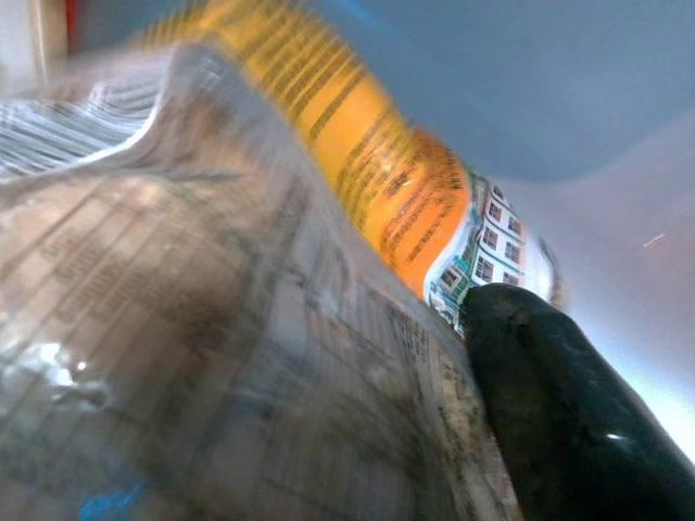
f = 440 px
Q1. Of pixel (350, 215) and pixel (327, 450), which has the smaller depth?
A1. pixel (327, 450)

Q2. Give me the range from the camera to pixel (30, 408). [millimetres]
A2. approximately 57 millimetres

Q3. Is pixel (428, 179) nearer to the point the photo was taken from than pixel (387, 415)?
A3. nope

